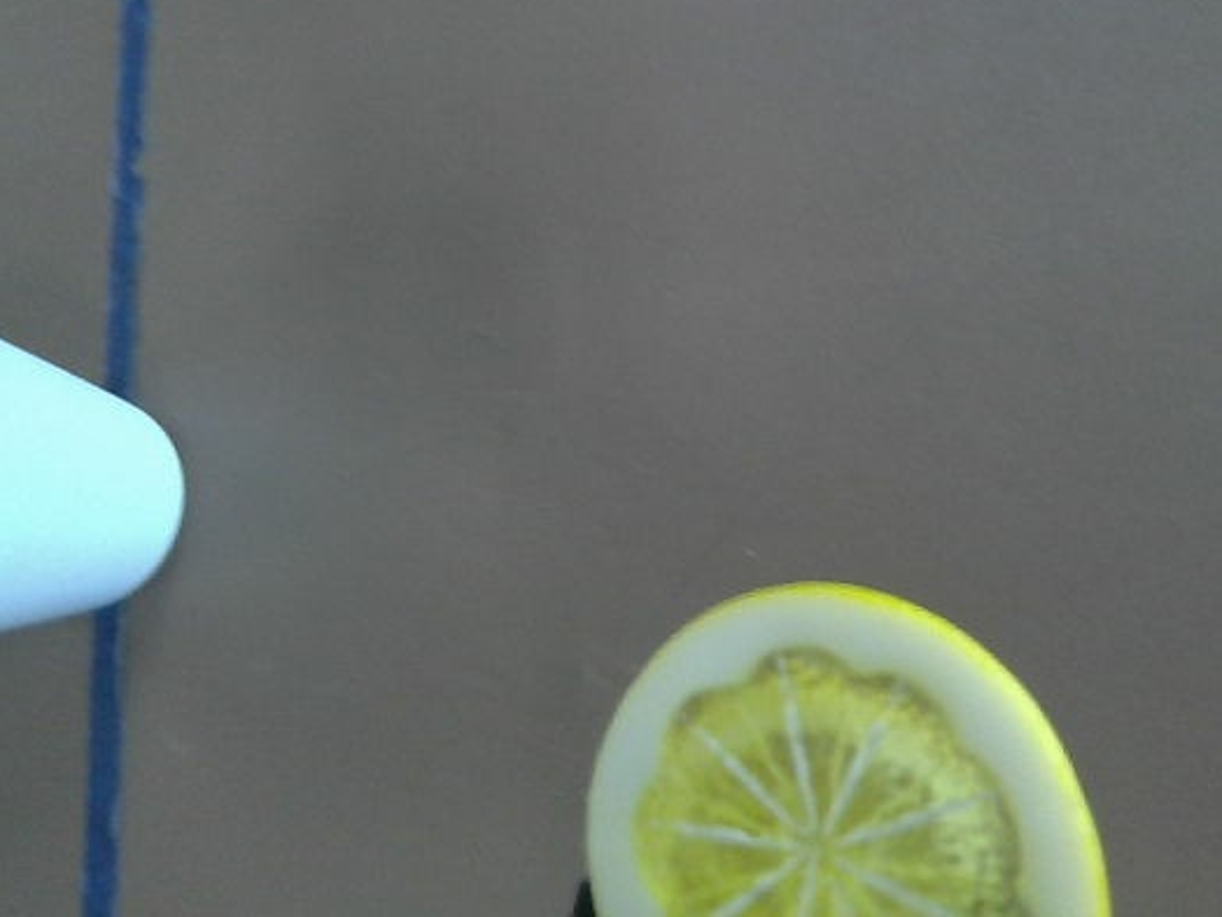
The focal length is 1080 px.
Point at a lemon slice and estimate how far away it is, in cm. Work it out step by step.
Location: (822, 754)
Opposite edges: (600, 750), (1062, 750)
Span in the image = 1062 - 600 = 462 px
True span ≈ 5.5 cm
Distance from the camera = focal length × true span / span in the image = 1080 × 5.5 / 462 = 12.9 cm
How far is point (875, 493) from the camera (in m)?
0.273
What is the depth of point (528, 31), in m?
0.311
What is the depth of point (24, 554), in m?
0.229
